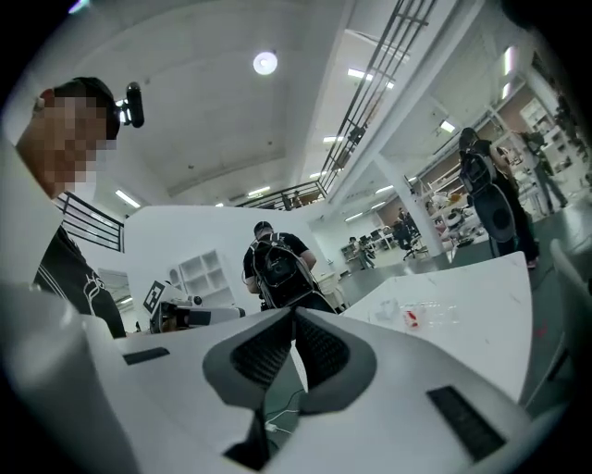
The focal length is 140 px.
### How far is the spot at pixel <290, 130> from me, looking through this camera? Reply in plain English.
It's roughly 443 centimetres from the lens.

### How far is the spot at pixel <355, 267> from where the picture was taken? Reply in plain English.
That's 499 centimetres.

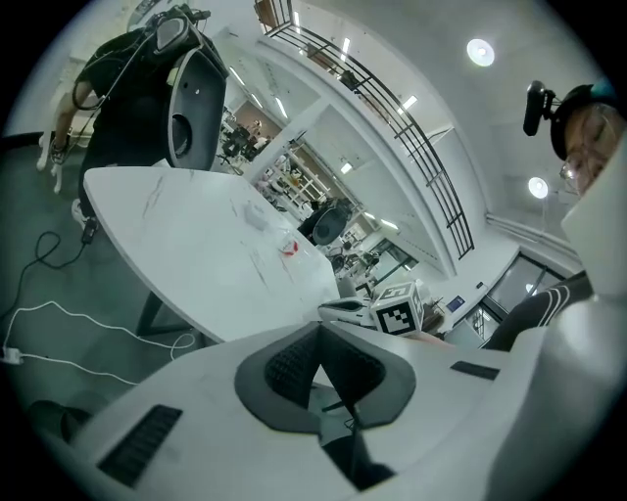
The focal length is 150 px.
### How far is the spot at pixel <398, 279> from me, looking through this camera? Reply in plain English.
It's roughly 460 centimetres from the lens.

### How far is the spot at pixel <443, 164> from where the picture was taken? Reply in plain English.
That's 258 centimetres.

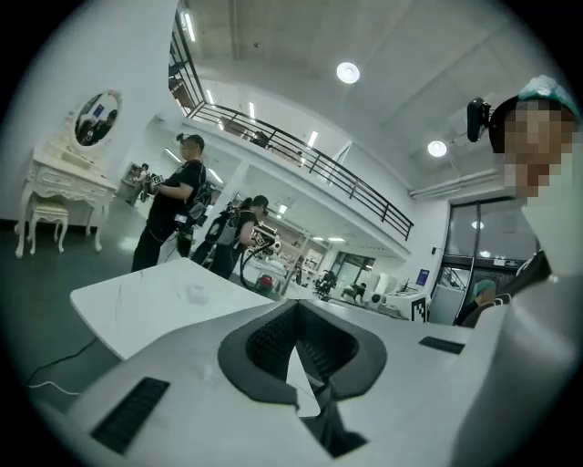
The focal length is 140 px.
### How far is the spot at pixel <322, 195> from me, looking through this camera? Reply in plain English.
It's roughly 313 centimetres from the lens.

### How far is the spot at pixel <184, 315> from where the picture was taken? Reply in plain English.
That's 33 centimetres.

